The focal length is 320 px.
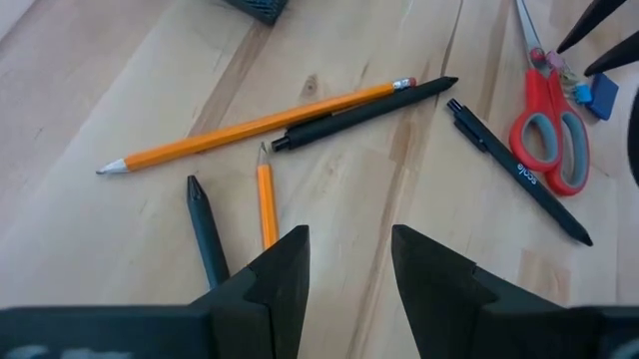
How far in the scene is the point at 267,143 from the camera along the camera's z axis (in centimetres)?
17.6

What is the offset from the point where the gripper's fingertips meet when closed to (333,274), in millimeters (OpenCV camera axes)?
(-4, 29, 59)

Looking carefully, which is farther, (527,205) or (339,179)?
(527,205)

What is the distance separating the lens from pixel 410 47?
0.23 metres

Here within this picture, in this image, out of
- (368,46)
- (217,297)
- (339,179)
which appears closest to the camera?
(217,297)

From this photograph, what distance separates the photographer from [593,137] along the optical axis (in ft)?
0.86

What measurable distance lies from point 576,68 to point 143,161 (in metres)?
0.34

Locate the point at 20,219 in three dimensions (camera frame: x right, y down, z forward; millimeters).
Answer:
(-127, 15, 134)

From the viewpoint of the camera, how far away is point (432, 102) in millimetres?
220

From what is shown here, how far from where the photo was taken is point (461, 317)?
0.06m

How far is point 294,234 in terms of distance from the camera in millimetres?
96

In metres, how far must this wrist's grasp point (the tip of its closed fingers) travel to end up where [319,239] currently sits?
0.06

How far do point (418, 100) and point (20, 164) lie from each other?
0.699 ft

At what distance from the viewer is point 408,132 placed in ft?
0.68

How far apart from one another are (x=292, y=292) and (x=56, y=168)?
136mm

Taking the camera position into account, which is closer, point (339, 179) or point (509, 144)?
point (339, 179)

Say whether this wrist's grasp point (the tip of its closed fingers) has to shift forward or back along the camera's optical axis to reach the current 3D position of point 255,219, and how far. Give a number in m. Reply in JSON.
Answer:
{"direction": "forward", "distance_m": 0.054}

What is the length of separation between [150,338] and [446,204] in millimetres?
192

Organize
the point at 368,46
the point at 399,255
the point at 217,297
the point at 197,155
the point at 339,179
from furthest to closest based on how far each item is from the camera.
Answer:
the point at 368,46
the point at 339,179
the point at 197,155
the point at 399,255
the point at 217,297

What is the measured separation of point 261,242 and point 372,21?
167 mm

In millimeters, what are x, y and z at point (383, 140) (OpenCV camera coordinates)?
(38, -27, 200)

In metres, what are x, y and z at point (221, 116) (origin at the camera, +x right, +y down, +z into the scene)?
(-0.054, -0.036, 0.172)

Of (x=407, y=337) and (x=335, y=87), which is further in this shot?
(x=335, y=87)

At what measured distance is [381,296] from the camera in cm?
17.4

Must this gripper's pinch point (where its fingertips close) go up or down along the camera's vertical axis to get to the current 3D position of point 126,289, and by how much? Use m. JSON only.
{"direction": "down", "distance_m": 0.027}

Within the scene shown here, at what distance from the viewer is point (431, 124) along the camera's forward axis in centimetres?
21.5

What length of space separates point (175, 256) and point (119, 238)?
25 millimetres
